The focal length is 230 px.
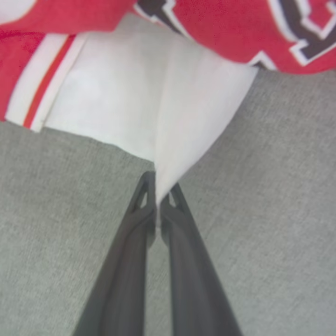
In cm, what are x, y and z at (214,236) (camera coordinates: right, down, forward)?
(2.7, 3.9, 13.4)

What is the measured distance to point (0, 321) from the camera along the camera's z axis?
0.169 m

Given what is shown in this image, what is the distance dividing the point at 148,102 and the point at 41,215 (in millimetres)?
94

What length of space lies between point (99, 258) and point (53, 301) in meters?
0.053

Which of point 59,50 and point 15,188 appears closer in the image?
point 59,50

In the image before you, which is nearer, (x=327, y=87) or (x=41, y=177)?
(x=327, y=87)

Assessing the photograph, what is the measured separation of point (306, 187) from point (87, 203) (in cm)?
12.2

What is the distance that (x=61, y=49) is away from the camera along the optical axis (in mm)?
104

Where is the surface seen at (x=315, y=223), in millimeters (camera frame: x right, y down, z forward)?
(85, 32, 131)

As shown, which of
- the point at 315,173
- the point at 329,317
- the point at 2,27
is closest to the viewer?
the point at 2,27

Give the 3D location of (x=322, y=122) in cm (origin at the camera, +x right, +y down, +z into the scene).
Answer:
(7.7, -2.3, 11.3)

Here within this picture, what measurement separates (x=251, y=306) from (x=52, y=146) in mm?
159

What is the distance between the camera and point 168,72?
0.345 feet

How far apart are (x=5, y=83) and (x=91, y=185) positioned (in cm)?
6.5

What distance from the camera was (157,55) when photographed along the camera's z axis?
4.11 inches

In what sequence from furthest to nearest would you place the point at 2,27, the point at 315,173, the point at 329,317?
the point at 329,317, the point at 315,173, the point at 2,27

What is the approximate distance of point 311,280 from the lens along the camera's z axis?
0.145 metres

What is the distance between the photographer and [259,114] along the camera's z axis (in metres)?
0.112

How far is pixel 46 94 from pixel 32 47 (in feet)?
0.070

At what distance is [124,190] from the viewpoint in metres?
0.128

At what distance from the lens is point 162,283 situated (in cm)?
14.5

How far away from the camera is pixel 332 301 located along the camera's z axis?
0.501ft

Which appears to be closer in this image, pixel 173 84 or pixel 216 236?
pixel 173 84
